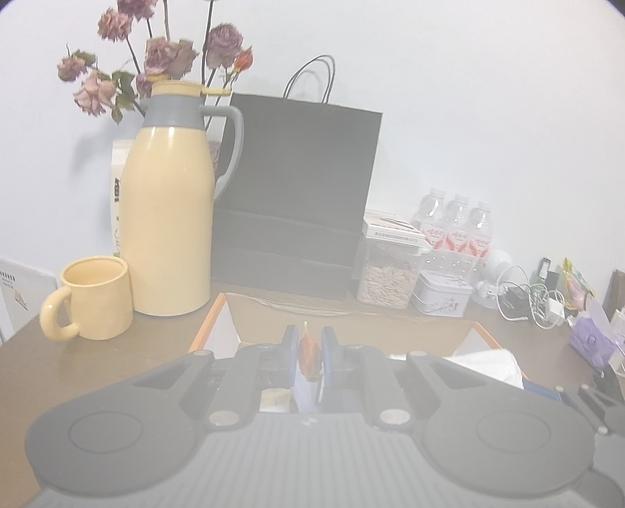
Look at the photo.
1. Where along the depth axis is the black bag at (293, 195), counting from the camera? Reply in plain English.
460 mm, roughly.
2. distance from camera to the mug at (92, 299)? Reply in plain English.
I'd estimate 260 mm.
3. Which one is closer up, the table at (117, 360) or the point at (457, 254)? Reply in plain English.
I'd say the table at (117, 360).
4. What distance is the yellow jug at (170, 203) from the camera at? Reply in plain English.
Close to 318 mm.
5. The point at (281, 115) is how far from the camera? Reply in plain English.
That's 424 mm.
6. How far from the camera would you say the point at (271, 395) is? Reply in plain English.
Roughly 205 mm.
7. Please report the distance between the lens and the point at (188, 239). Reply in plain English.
The point at (188, 239) sits about 350 mm away.
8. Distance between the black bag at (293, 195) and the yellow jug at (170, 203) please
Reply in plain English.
Somewhere around 203 mm.
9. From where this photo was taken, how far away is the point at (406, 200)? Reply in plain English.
572 mm or so.
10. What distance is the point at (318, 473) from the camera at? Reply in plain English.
Approximately 43 mm.
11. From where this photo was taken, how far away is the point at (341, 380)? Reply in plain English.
Looks like 96 mm.
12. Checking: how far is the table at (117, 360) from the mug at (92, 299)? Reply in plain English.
Best guess: 74 mm.
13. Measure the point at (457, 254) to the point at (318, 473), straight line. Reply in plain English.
I'd say 599 mm.
